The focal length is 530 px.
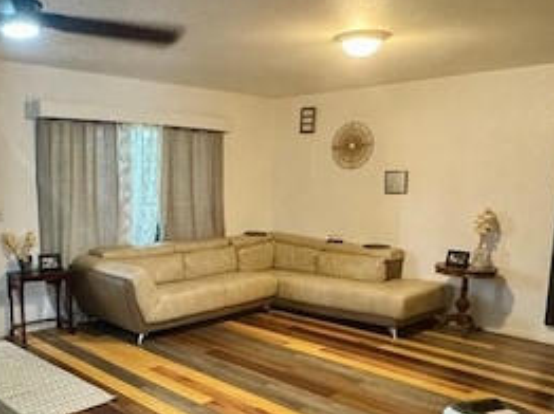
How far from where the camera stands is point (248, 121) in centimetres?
661

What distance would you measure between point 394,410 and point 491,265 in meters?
2.45

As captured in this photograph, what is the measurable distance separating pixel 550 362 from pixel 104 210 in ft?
13.4

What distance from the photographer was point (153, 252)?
5101mm

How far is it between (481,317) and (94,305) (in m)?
3.69

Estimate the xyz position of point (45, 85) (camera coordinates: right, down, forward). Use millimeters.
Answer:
(-2118, -1086, 4566)

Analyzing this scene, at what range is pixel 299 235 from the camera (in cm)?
662

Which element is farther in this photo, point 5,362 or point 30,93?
point 30,93

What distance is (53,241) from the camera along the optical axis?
15.4ft

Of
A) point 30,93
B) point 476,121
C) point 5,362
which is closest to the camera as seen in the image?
point 5,362

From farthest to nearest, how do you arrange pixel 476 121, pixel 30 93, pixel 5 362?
pixel 476 121, pixel 30 93, pixel 5 362

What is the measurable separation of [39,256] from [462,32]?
3.76m

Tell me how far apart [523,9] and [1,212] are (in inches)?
159

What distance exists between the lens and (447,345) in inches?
192

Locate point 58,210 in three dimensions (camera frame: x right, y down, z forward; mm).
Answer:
(-2096, 38, 4699)

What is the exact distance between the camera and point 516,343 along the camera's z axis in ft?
16.5

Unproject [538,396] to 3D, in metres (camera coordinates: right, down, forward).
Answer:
(1.67, 1.29, 3.81)

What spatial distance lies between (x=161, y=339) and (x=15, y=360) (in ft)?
4.23

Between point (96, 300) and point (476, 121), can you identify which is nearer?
point (96, 300)

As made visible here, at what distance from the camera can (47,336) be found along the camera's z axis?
4.41 meters

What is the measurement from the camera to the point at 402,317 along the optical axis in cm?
494

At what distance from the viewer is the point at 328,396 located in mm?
3506
